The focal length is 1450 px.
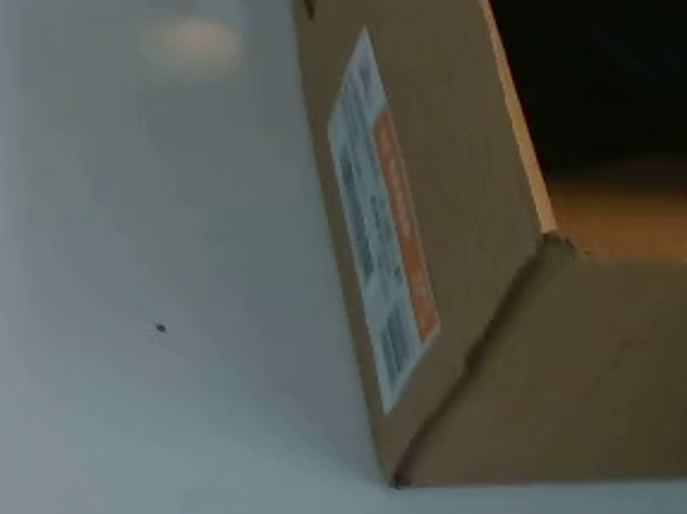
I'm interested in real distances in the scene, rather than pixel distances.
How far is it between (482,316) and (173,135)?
0.16 meters

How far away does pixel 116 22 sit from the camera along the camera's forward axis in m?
0.50

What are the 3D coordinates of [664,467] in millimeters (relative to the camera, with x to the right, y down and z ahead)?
(95, 62, 435)

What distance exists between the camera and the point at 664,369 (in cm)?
37.6

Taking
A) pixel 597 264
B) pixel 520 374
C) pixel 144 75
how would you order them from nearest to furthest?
pixel 597 264 → pixel 520 374 → pixel 144 75

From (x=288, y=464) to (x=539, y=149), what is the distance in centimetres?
14.7

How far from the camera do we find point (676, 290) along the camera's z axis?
1.113ft

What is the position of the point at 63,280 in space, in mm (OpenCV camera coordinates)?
(-84, 7, 433)

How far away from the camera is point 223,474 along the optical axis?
41.0cm

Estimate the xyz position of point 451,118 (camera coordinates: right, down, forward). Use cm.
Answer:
(2.7, -3.5, 37.0)

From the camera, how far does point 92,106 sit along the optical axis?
1.558ft

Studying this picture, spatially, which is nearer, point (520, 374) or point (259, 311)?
point (520, 374)

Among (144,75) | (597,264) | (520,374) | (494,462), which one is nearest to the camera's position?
(597,264)

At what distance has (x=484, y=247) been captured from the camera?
349mm

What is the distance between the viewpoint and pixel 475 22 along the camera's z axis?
0.36 m

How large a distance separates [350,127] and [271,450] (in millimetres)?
102

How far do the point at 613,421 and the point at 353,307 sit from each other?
0.289 ft

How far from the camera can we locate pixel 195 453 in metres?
0.41

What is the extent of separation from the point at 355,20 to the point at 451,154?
8.9 cm

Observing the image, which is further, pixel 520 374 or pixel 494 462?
pixel 494 462

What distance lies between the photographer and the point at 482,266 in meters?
0.35

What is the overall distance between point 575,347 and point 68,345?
151 millimetres
